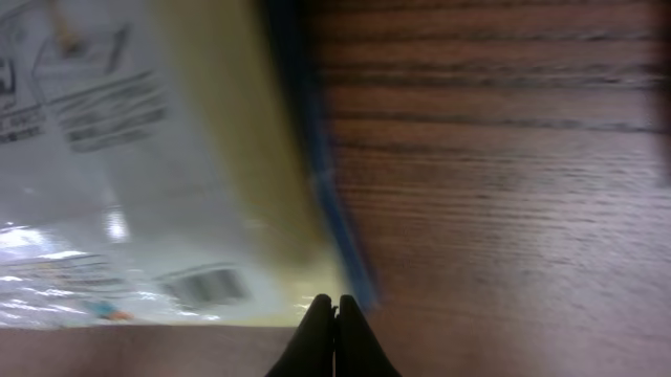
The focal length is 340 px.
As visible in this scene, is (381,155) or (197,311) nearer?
(381,155)

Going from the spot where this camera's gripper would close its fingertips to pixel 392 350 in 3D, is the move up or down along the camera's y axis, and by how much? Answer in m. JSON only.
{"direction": "down", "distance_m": 0.037}

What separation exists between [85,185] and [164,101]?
0.050 m

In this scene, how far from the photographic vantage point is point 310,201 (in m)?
0.113

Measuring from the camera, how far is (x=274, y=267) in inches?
5.01

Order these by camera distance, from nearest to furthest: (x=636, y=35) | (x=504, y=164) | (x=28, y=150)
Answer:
(x=636, y=35)
(x=504, y=164)
(x=28, y=150)

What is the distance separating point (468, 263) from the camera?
115 millimetres

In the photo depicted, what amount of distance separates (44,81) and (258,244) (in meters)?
0.083

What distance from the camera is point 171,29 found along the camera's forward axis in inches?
3.57

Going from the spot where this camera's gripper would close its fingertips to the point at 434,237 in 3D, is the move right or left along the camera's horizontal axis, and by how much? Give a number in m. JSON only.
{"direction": "right", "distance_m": 0.034}

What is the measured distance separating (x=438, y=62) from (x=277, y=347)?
0.490ft

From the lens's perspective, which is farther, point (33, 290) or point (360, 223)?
point (33, 290)

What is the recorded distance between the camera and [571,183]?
92mm

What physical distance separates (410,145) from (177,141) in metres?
0.072

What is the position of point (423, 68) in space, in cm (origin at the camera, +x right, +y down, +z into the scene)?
(2.3, -3.0, 8.6)

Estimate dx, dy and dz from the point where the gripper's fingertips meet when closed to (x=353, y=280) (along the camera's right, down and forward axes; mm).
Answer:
(8, 1, 35)

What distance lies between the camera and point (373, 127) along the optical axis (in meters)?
0.097

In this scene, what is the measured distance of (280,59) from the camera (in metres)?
0.092

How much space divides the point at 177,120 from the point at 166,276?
2.79 inches

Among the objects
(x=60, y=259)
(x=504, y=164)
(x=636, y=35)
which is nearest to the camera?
(x=636, y=35)

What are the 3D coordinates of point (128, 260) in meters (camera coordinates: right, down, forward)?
(-0.083, 0.030, 0.138)

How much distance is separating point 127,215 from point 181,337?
0.091 meters

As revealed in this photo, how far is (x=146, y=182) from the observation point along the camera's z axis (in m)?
0.117

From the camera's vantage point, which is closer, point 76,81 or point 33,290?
point 76,81

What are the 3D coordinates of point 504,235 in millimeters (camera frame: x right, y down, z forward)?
(54, 15, 106)

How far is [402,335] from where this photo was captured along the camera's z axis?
0.143m

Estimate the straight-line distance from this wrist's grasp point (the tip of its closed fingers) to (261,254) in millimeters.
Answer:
41
